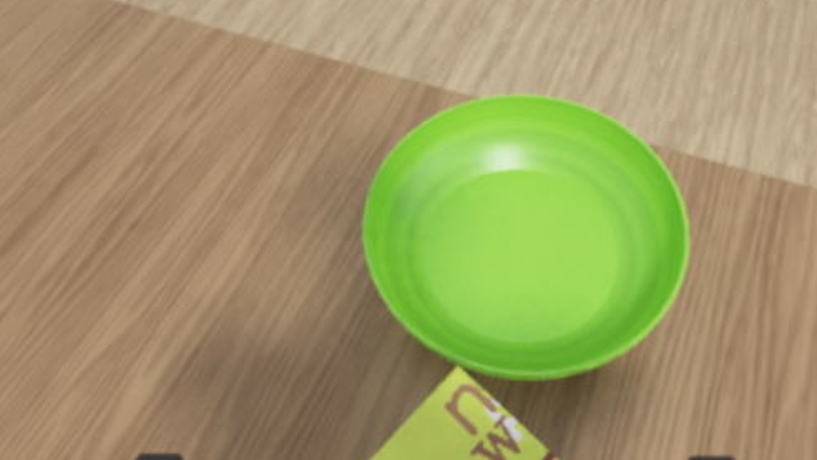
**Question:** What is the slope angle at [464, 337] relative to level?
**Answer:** roughly 35°

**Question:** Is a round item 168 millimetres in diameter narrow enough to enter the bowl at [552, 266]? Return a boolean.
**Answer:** false

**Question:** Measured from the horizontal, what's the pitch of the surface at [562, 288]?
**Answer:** roughly 0°

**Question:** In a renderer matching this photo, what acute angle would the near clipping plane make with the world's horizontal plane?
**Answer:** roughly 30°

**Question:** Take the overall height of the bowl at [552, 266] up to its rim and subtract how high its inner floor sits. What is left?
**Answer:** roughly 26 millimetres

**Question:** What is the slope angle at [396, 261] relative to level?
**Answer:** roughly 44°

